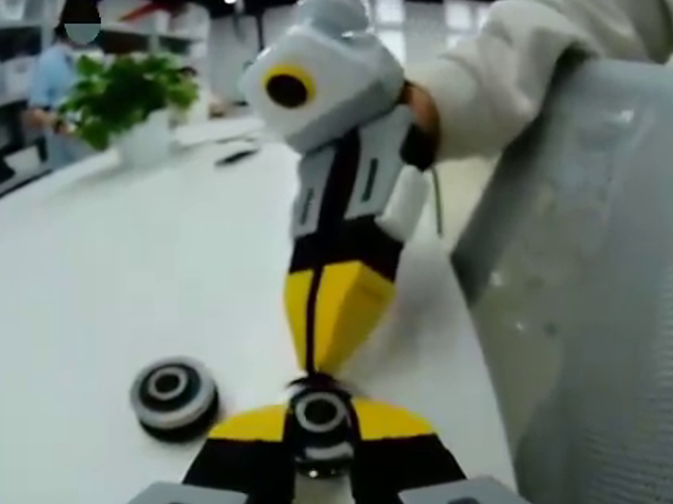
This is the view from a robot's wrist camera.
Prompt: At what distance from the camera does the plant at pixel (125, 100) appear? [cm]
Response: 57.9cm

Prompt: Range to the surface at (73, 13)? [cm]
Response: 182.0cm

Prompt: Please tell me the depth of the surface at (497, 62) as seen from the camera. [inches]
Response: 8.0in

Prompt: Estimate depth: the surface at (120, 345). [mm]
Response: 175mm

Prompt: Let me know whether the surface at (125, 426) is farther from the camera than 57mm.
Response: yes

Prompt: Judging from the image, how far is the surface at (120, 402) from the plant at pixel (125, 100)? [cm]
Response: 70.2cm

